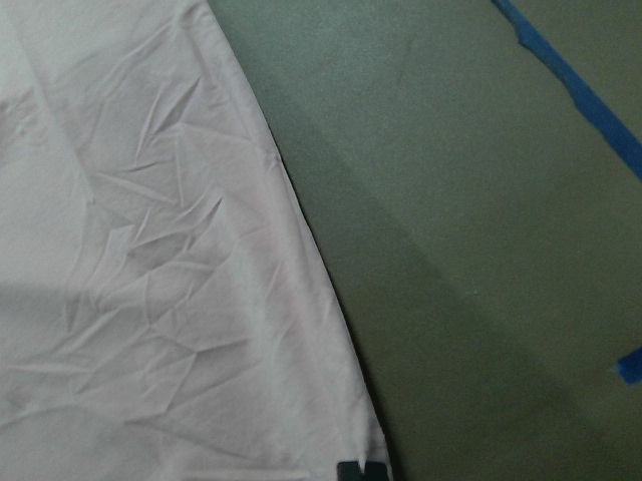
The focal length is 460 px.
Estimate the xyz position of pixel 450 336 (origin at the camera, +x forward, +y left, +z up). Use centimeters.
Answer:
(20.1, -5.6, -4.2)

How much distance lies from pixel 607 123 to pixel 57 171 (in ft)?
0.946

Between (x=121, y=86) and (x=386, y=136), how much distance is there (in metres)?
0.161

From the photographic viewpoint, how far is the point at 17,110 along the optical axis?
0.287m

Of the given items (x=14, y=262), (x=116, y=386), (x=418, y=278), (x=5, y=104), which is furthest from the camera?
(x=5, y=104)

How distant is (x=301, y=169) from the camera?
0.769 feet

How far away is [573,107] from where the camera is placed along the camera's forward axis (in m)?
0.207

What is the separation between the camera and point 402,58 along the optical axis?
23.3 cm

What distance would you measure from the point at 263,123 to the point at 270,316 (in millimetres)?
101

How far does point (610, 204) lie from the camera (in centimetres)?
19.6

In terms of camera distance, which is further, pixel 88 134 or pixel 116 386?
pixel 88 134

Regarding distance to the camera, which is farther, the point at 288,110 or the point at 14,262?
the point at 14,262

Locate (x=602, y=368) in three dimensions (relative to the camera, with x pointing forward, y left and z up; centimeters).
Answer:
(18.4, -11.2, -5.2)

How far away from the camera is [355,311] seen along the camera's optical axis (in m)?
0.213

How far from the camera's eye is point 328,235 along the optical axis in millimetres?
224

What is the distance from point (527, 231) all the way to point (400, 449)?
108 millimetres

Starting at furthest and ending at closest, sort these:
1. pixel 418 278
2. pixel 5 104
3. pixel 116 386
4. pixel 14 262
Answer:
pixel 5 104 → pixel 14 262 → pixel 116 386 → pixel 418 278

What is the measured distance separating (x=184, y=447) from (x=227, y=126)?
16.3 cm

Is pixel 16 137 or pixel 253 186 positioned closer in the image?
pixel 253 186

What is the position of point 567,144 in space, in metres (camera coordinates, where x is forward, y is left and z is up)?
(0.205, -0.108, 0.042)

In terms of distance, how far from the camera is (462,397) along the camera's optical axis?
19.5 centimetres

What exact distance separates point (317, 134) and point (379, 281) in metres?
0.081

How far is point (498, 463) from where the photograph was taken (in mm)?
187
